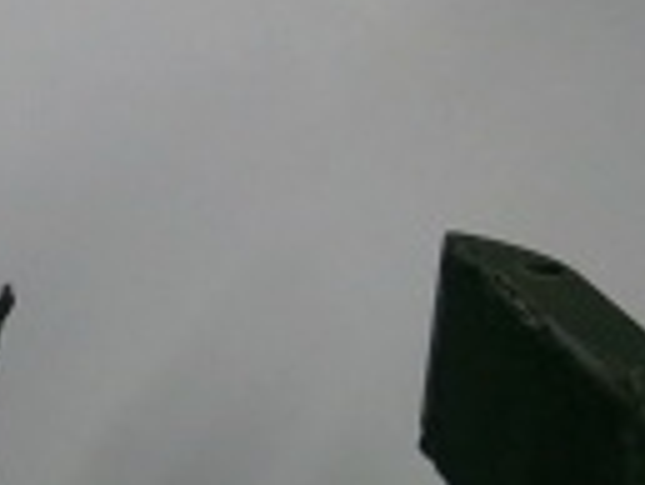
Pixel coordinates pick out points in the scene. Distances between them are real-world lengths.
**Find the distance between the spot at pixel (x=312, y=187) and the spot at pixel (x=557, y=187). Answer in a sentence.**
It comes to 0.049m.

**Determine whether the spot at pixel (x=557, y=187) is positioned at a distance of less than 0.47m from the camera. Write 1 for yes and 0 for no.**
1

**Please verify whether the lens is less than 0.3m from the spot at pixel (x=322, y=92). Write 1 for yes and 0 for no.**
1

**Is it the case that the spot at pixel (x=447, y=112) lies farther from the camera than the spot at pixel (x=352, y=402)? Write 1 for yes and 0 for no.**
1

